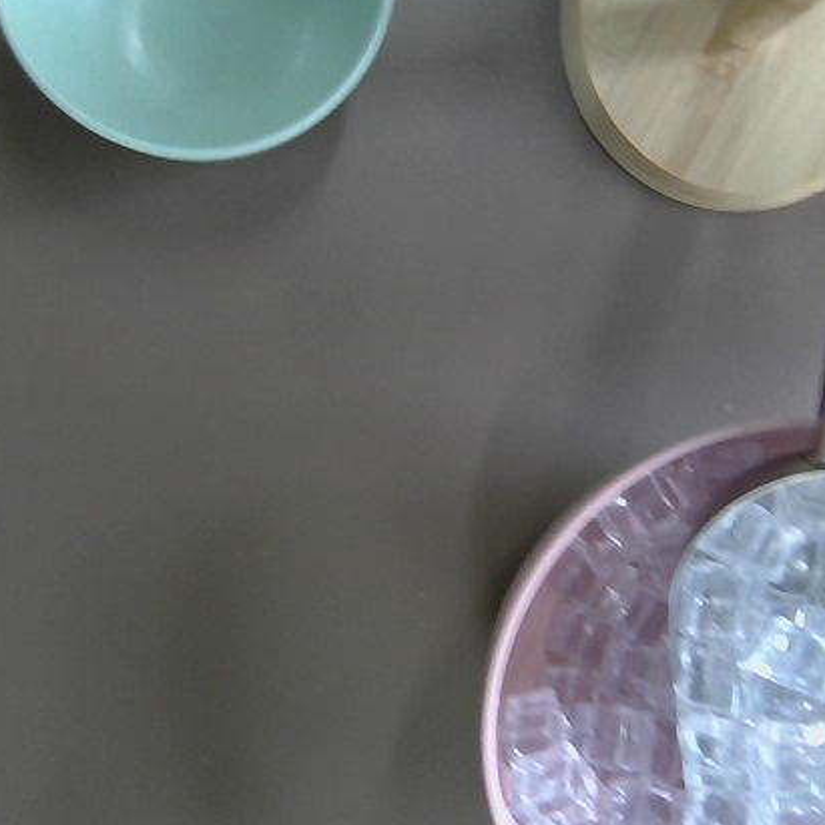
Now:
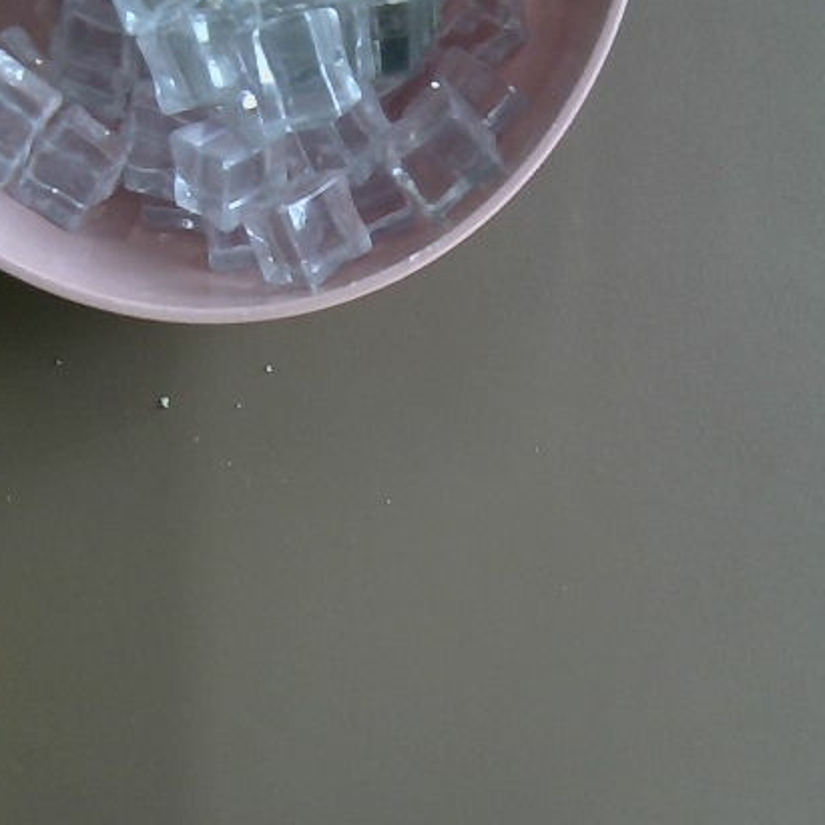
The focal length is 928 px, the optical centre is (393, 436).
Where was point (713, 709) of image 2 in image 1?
out of view
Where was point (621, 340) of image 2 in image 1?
out of view
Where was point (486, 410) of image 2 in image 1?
out of view
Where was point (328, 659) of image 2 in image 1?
out of view
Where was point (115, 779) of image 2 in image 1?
out of view
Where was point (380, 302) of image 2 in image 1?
out of view
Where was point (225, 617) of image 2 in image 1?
out of view
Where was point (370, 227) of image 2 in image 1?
out of view
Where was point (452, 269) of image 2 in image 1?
out of view
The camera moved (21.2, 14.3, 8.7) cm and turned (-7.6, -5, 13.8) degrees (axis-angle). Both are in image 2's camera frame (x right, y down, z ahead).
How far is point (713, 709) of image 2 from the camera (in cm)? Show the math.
Match in image 1: out of view, so can't triangulate
Depth ≈ 34.0 cm
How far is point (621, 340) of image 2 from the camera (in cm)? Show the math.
Match in image 1: out of view, so can't triangulate
Depth ≈ 31.8 cm
